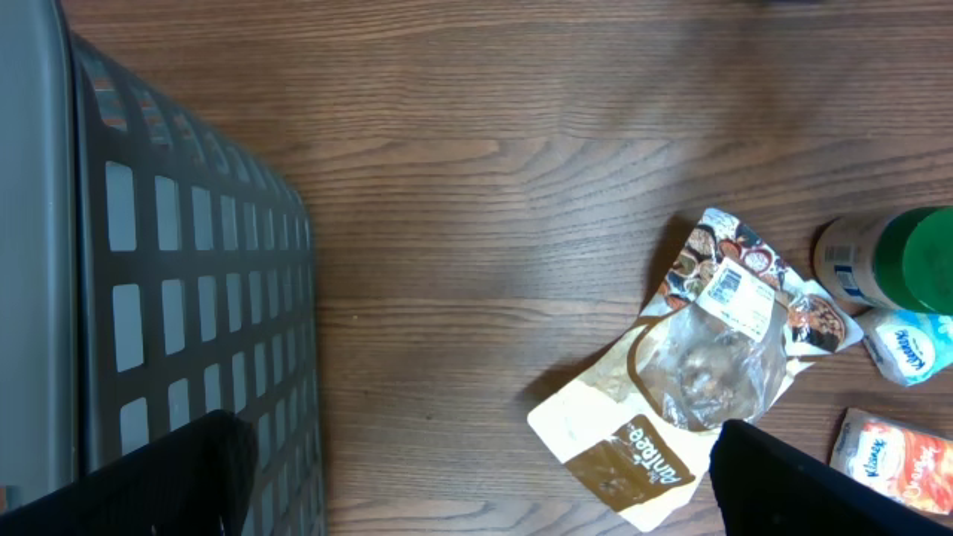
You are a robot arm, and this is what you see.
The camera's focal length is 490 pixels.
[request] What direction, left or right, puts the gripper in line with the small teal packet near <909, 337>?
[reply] right
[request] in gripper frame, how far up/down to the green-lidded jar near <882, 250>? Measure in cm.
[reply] 4.7 cm down
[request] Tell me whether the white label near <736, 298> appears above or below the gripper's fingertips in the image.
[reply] above
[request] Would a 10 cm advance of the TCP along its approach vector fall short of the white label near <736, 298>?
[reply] yes
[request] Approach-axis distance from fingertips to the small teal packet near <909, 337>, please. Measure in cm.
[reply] approx. 21.0 cm
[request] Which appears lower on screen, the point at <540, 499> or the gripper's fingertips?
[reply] the point at <540, 499>
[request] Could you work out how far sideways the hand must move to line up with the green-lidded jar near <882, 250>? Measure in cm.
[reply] 24.9 cm right
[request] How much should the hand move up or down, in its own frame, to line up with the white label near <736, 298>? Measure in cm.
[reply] 8.6 cm down
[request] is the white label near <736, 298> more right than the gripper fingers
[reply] yes
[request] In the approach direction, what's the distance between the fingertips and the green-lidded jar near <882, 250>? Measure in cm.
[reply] approx. 20.0 cm
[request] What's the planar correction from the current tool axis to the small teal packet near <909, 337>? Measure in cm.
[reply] 30.2 cm right / 11.8 cm down
